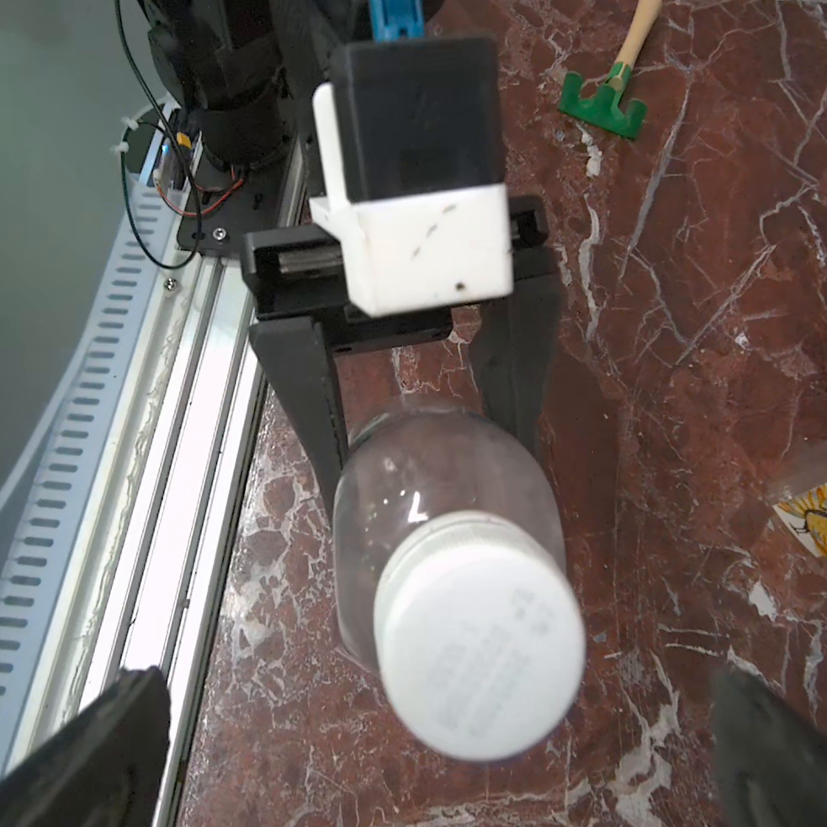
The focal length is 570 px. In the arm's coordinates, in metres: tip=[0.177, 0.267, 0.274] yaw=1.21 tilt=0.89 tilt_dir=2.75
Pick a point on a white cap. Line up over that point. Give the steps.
White cap: at (478, 617)
Going straight down, the gripper lands at: (435, 692)
Offset right in the picture ≈ 0.008 m
Offset up in the picture ≈ 0.012 m
Picture right, in the arm's axes = (cos(yaw), sin(yaw)) = (cos(1.21), sin(1.21)) = (0.353, 0.936)
Picture up, in the arm's axes = (-sin(yaw), cos(yaw)) = (-0.936, 0.353)
Move = offset right * picture right + offset up * picture up = 0.008 * (0.353, 0.936) + 0.012 * (-0.936, 0.353) = (-0.008, 0.012) m
Target = tip + move = (0.177, 0.267) + (-0.008, 0.012) = (0.169, 0.279) m
Distance to move = sqrt((-0.008)^2 + 0.012^2) = 0.014 m
Already lined up (within 0.02 m)? 0.014 < 0.02, so yes
